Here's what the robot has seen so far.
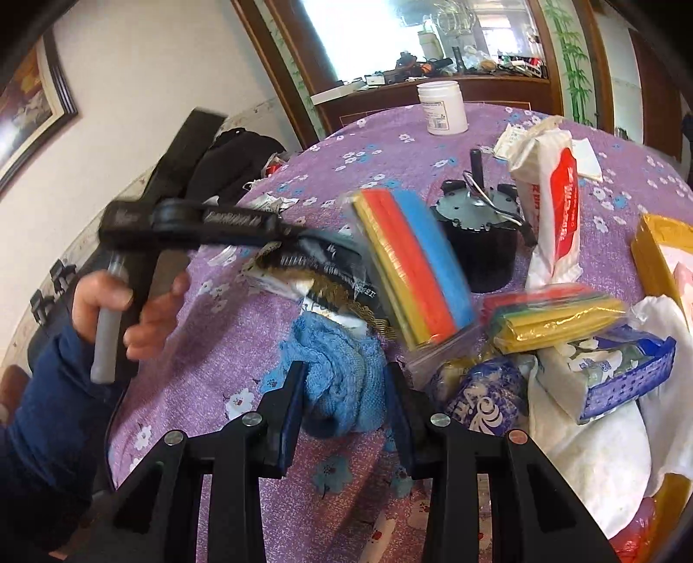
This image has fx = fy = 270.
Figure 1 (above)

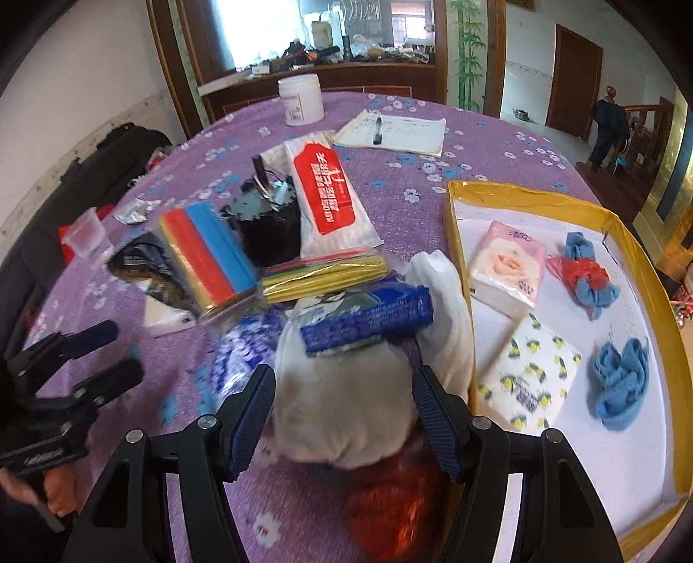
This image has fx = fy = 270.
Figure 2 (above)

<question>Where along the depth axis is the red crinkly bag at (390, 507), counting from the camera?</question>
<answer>Around 9.1 centimetres.</answer>
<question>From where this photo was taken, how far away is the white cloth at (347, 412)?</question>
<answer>Around 12.2 centimetres.</answer>
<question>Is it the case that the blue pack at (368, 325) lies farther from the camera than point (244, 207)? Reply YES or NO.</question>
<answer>NO.</answer>
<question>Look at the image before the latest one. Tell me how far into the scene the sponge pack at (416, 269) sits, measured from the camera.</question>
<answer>Around 12.2 centimetres.</answer>
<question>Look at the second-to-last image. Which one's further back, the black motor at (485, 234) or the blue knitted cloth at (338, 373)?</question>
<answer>The black motor.</answer>
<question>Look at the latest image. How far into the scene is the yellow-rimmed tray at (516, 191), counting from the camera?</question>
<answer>Around 20.3 centimetres.</answer>
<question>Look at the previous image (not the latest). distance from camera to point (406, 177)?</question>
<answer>Around 32.4 centimetres.</answer>
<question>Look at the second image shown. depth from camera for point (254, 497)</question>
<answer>Around 11.8 centimetres.</answer>
